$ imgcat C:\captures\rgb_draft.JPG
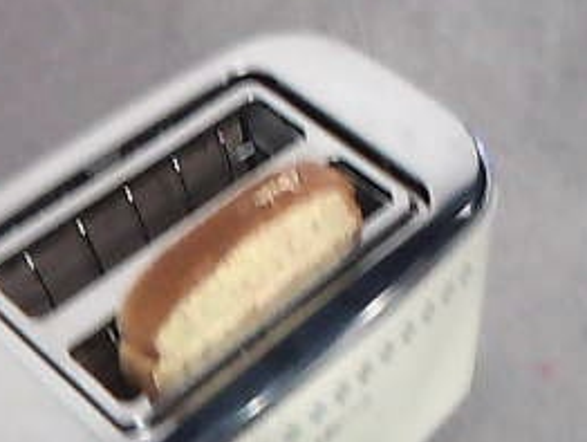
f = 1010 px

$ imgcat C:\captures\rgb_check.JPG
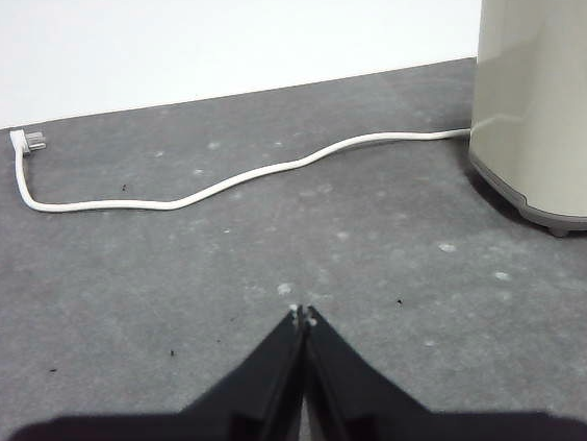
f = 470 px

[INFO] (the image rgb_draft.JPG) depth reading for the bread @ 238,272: 368 millimetres
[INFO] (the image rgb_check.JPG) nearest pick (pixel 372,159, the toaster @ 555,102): the toaster @ 555,102
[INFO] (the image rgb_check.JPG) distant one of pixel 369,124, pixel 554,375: pixel 369,124
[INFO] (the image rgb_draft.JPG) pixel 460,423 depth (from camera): 561 millimetres
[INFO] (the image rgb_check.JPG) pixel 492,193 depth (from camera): 404 millimetres
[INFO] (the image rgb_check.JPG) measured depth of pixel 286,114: 645 millimetres
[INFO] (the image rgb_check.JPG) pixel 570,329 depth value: 268 millimetres
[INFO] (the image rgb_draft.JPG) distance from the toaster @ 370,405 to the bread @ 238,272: 108 millimetres
